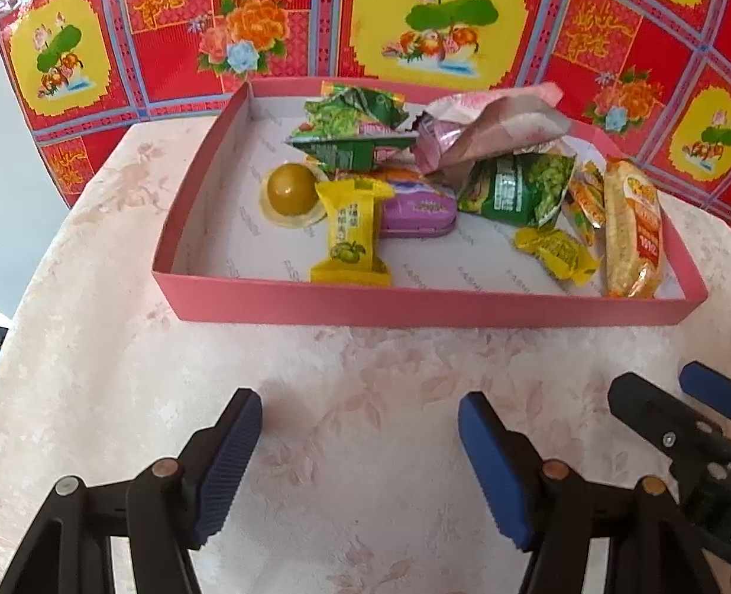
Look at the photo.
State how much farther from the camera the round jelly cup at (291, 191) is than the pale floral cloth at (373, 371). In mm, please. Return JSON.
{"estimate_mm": 29}

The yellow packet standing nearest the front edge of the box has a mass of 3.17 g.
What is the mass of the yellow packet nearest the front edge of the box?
Its mass is 3.17 g.

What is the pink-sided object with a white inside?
It is a shallow open box.

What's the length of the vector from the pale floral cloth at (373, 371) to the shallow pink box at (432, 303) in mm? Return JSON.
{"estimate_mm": 34}

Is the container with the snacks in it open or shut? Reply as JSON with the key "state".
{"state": "open"}

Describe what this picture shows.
A gripper with blue-padded fingers is in front of a shallow pink box of wrapped snacks on a pale floral surface, with a red patterned covering behind it.

